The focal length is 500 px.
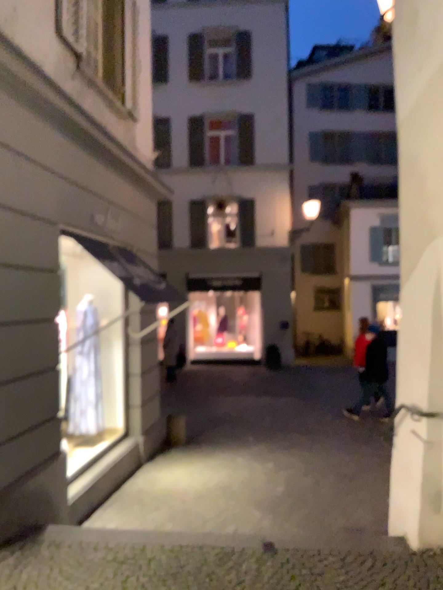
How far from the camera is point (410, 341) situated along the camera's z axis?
11.0 feet

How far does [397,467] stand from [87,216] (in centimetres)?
349

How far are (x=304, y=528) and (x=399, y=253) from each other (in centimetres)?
258

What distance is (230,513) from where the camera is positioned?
4.79m

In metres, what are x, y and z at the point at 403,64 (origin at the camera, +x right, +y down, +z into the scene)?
(1.33, -1.63, 3.62)

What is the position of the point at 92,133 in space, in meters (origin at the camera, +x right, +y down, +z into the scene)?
(-1.23, -1.48, 4.75)

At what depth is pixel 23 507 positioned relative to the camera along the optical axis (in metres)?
3.67

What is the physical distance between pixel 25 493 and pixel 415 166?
12.0 ft

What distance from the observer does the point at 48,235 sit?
4113 mm

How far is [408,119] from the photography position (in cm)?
349

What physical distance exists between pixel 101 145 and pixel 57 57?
86 centimetres

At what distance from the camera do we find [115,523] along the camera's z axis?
15.4 feet

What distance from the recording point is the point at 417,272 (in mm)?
3363

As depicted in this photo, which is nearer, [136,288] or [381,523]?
[381,523]

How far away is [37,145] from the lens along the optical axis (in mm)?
3893

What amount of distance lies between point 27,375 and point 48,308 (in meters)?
0.59

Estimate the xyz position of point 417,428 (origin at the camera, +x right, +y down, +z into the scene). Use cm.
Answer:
(125, 89, 316)

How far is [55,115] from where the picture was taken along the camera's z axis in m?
4.07

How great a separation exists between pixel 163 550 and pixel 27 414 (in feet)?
4.57
